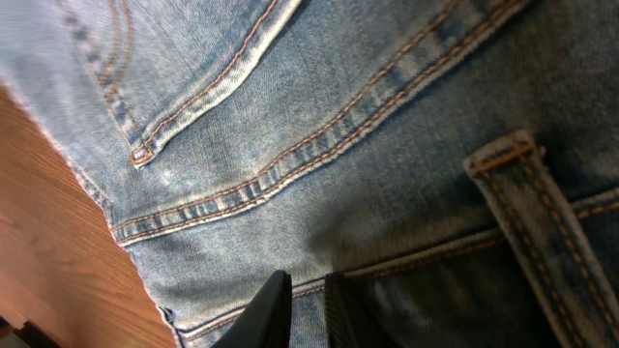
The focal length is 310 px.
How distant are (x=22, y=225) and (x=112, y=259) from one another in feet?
0.51

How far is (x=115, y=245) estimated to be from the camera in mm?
262

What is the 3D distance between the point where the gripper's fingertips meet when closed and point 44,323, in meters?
0.52

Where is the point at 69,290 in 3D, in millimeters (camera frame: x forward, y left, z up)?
(344, 263, -131)

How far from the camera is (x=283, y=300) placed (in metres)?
0.08

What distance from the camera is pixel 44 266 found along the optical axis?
0.35 meters

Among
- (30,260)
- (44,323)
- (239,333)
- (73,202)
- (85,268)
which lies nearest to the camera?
(239,333)

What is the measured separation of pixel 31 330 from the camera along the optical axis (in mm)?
456

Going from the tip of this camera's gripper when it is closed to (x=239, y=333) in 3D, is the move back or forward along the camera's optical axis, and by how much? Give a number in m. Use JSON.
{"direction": "back", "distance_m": 0.037}

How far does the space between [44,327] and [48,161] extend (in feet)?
1.02

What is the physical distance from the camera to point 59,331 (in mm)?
408

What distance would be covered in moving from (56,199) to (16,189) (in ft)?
0.23

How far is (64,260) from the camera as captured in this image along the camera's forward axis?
1.058 feet

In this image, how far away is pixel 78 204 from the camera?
0.873ft

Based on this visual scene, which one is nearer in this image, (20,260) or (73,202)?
(73,202)

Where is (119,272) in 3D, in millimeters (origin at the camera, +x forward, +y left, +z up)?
(276, 166, -88)

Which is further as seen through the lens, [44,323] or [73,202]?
[44,323]

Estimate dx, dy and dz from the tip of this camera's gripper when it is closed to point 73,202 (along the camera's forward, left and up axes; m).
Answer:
(0.174, 0.201, 0.009)

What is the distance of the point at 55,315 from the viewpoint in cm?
39.3

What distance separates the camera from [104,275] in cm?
29.1

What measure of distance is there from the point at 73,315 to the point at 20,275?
103 millimetres

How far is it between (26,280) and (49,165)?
237 mm

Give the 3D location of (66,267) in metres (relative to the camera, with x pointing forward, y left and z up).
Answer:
(0.326, 0.252, -0.099)

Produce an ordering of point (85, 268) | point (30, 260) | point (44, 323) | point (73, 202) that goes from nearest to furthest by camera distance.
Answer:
point (73, 202) < point (85, 268) < point (30, 260) < point (44, 323)
